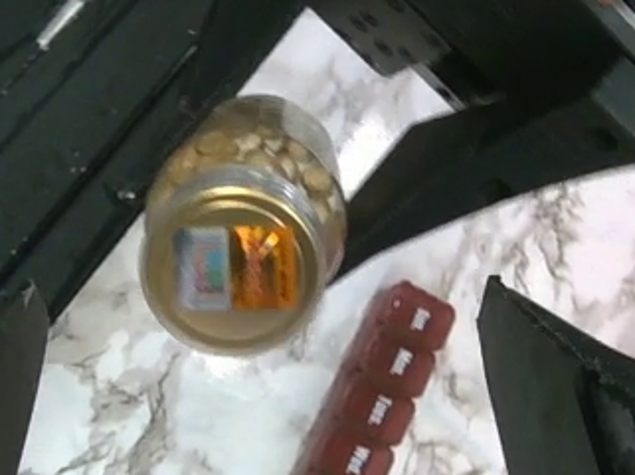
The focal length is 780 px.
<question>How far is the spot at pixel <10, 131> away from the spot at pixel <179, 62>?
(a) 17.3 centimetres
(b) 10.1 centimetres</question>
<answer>b</answer>
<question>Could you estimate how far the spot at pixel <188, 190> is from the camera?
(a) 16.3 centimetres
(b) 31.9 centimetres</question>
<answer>a</answer>
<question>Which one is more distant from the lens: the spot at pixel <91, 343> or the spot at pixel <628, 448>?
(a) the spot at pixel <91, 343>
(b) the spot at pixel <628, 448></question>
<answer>a</answer>
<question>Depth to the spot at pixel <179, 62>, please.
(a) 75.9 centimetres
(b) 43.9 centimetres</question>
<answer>b</answer>
